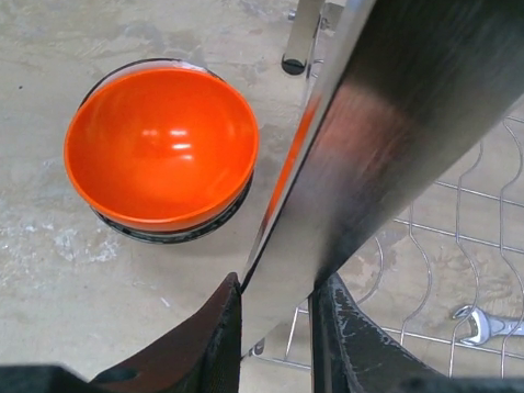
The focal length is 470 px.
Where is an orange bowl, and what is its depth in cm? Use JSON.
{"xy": [161, 131], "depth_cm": 30.5}
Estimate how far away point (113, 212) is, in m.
0.253
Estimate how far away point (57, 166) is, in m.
0.363
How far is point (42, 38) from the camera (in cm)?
40.0
